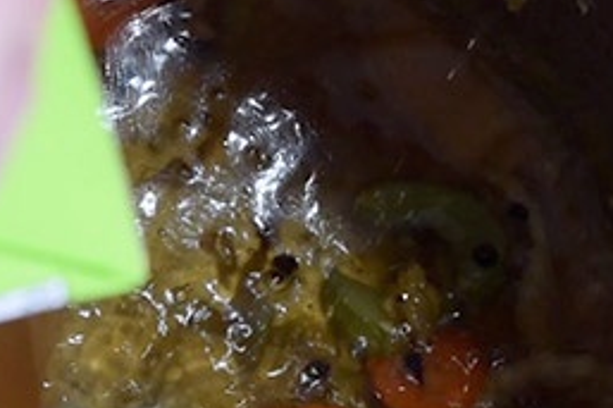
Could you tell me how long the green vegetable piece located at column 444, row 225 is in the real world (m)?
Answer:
0.023 m
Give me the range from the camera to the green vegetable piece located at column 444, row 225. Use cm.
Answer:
37.6 cm
